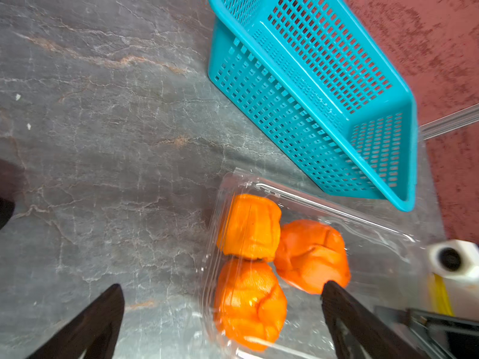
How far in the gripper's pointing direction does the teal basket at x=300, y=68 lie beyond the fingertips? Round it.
40 cm.

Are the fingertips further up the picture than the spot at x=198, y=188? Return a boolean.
False.

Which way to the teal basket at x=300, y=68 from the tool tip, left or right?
Right.

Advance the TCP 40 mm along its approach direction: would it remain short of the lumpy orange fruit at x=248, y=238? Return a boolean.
True

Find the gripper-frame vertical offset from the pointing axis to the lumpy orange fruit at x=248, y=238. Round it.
Down 5 cm.

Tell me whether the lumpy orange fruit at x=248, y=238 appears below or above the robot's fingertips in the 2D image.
Above.

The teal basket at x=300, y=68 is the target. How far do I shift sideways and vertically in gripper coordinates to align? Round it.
Right 16 cm and up 9 cm.

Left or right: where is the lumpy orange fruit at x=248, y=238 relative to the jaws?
Right.

